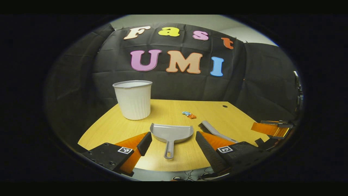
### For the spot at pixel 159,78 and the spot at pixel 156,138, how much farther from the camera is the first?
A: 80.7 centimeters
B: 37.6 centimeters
B

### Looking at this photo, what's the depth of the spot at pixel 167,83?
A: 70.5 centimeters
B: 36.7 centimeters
A

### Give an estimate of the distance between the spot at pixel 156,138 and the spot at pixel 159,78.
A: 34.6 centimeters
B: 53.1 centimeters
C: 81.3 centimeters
B

